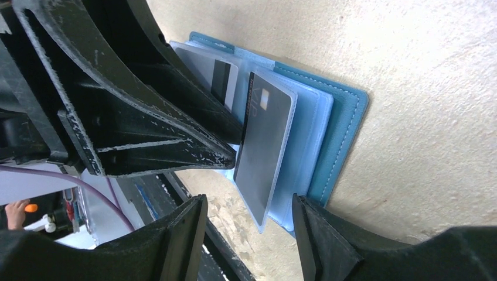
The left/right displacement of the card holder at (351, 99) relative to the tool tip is fifty-one millimetres right.
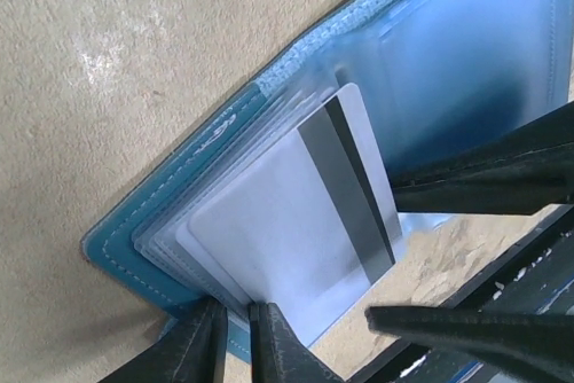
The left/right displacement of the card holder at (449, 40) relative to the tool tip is sixty-one millimetres right.
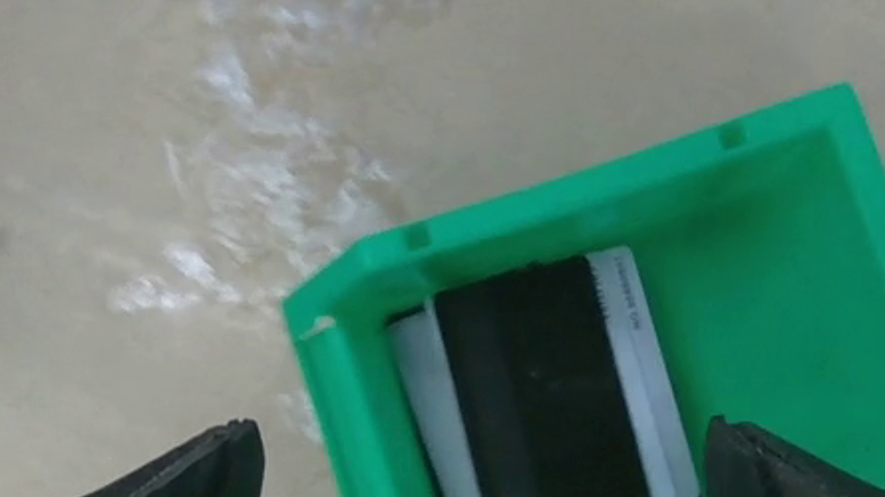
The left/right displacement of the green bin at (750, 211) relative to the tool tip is ninety-three millimetres right.
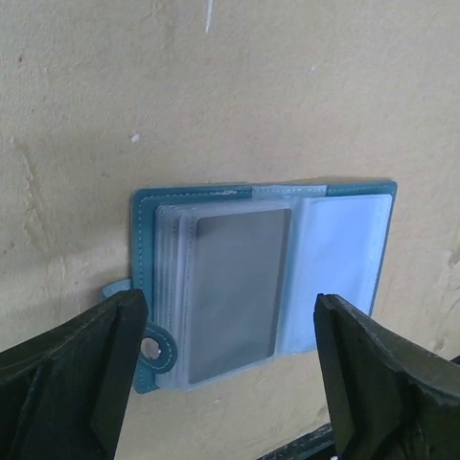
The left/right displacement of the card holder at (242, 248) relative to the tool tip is four millimetres right.
